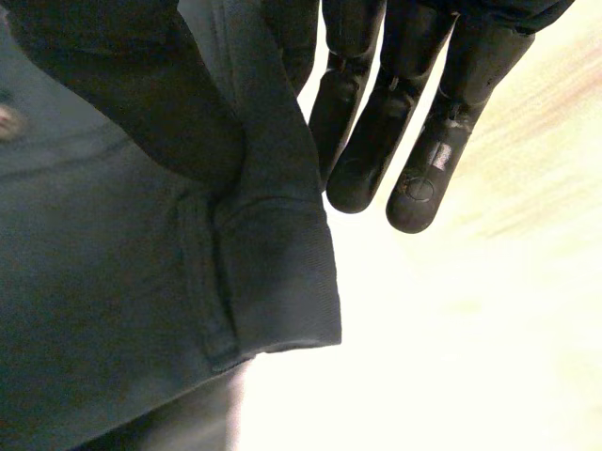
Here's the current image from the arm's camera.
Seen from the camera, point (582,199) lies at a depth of 0.49 m.
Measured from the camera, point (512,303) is 0.54 m away.
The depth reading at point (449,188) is 0.60 m.
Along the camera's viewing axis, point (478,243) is 0.57 m out.
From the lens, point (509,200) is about 0.55 m away.
